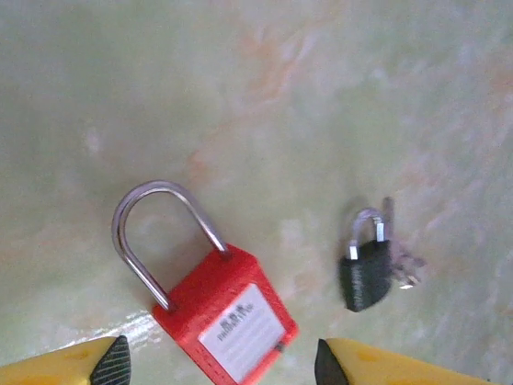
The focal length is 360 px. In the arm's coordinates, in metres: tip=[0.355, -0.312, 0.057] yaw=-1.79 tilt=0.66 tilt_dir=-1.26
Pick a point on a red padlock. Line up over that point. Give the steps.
Red padlock: at (225, 316)
Going straight down, the gripper lands at: (167, 291)
Offset right in the image ≈ 0.016 m
Offset up in the image ≈ -0.009 m
Image right, in the arm's axes = (cos(yaw), sin(yaw)) = (cos(-1.79), sin(-1.79)) = (-0.217, -0.976)
Image up, in the arm's axes = (-sin(yaw), cos(yaw)) = (0.976, -0.217)
Move = offset right · image right + offset up · image up = 0.016 · (-0.217, -0.976) + (-0.009) · (0.976, -0.217) = (-0.012, -0.014) m
Target = tip + move = (0.355, -0.312) + (-0.012, -0.014) = (0.343, -0.326) m
Distance to move = √((-0.012)² + (-0.014)²) = 0.018 m
Lined up to begin with (within 0.02 m)? 0.018 < 0.02, so yes
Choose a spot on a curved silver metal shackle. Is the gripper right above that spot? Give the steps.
Curved silver metal shackle: at (152, 187)
Going straight down, the gripper lands at: (167, 291)
Offset right in the image ≈ -0.002 m
Offset up in the image ≈ 0.034 m
Image right, in the arm's axes = (cos(yaw), sin(yaw)) = (cos(-1.79), sin(-1.79)) = (-0.217, -0.976)
Image up, in the arm's axes = (-sin(yaw), cos(yaw)) = (0.976, -0.217)
Move = offset right · image right + offset up · image up = -0.002 · (-0.217, -0.976) + 0.034 · (0.976, -0.217) = (0.034, -0.005) m
Target = tip + move = (0.355, -0.312) + (0.034, -0.005) = (0.389, -0.317) m
Distance to move = √(0.034² + (-0.005)²) = 0.034 m
Lined up (within 0.02 m)? 0.034 ≥ 0.02, so no
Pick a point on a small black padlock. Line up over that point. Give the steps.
Small black padlock: at (367, 268)
Going straight down, the gripper lands at: (167, 291)
Offset right in the image ≈ 0.106 m
Offset up in the image ≈ -0.010 m (as if seen from straight overhead; perspective puts the point's pixel above the landing spot)
Image right, in the arm's axes = (cos(yaw), sin(yaw)) = (cos(-1.79), sin(-1.79)) = (-0.217, -0.976)
Image up, in the arm's axes = (-sin(yaw), cos(yaw)) = (0.976, -0.217)
Move = offset right · image right + offset up · image up = 0.106 · (-0.217, -0.976) + (-0.010) · (0.976, -0.217) = (-0.033, -0.101) m
Target = tip + move = (0.355, -0.312) + (-0.033, -0.101) = (0.322, -0.413) m
Distance to move = √((-0.033)² + (-0.101)²) = 0.106 m
Lined up to begin with (within 0.02 m)? 0.106 ≥ 0.02, so no
